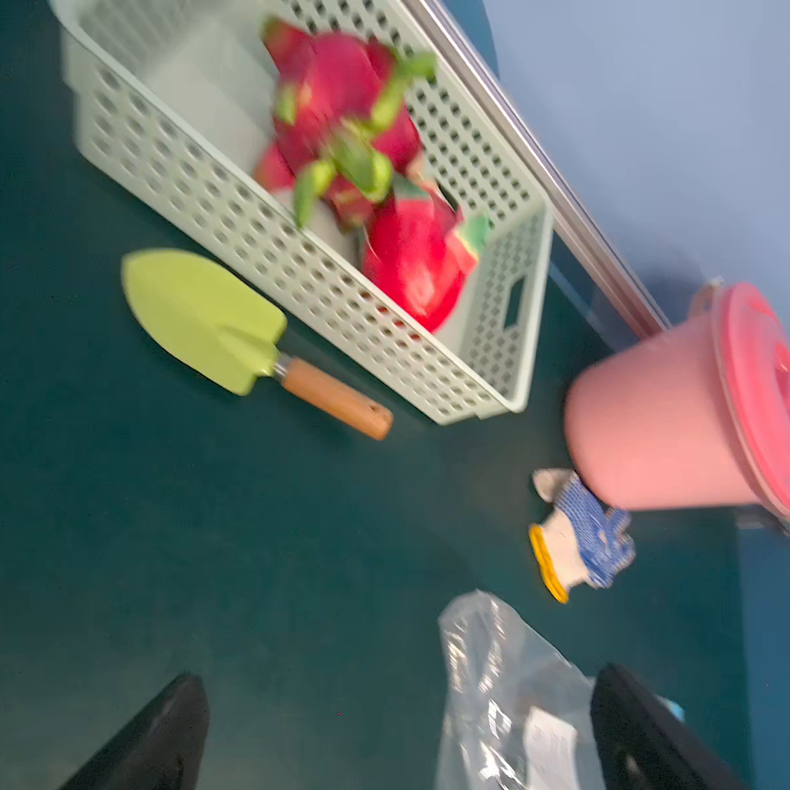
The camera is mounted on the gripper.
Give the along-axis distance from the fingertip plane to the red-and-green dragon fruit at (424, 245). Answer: About 27.4 cm along the axis.
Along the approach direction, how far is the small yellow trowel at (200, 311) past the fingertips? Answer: Looks like 21.4 cm.
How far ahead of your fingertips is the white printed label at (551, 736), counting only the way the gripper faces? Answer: The white printed label at (551, 736): 15.7 cm.
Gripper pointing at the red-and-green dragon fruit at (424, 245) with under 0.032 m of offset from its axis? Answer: No.
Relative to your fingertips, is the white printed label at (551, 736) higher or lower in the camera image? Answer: The white printed label at (551, 736) is lower in the camera image.
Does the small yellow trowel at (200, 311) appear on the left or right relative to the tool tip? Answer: Left, no doubt.
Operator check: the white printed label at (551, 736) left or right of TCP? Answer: From what I can see, right.
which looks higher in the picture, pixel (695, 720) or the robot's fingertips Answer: The robot's fingertips are higher in the picture.
